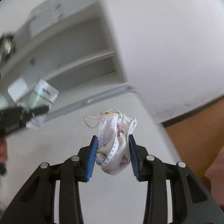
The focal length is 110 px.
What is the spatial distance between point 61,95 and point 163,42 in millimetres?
586

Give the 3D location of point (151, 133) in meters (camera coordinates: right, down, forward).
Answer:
(0.082, 0.045, 0.208)

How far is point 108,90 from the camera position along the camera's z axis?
14.70 inches

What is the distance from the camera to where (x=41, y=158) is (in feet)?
0.766

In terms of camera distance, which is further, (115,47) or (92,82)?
(92,82)

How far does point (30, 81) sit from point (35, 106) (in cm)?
41.6

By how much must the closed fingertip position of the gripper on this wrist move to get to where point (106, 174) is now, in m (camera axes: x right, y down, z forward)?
(-0.015, 0.078, 0.043)

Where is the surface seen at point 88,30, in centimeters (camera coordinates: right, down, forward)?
(-10.1, -34.0, 34.1)

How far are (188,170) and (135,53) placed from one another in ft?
1.686

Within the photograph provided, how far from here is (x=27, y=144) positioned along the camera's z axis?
0.293m

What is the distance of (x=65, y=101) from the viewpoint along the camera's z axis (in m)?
0.414

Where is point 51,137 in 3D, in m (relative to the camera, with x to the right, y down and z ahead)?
(-0.189, 0.079, 0.284)

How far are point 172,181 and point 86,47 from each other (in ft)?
1.622

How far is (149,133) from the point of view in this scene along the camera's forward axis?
0.686ft

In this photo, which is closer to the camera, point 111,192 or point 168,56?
point 111,192

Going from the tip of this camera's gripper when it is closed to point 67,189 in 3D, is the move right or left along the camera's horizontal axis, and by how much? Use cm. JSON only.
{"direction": "left", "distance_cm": 2.9}

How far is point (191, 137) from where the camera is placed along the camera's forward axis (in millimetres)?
748

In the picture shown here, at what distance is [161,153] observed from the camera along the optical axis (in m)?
0.170

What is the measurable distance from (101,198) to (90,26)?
546mm

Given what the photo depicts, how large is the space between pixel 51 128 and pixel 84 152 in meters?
0.291

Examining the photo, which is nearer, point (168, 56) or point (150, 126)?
point (150, 126)

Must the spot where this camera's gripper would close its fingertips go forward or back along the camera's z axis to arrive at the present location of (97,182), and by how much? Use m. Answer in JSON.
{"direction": "forward", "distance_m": 0.035}

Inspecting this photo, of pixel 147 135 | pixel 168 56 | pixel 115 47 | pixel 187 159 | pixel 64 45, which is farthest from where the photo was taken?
pixel 187 159

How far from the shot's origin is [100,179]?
0.167m

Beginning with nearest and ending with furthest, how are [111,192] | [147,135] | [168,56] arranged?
[111,192], [147,135], [168,56]

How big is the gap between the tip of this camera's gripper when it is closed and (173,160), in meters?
0.120

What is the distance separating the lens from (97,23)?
0.323 metres
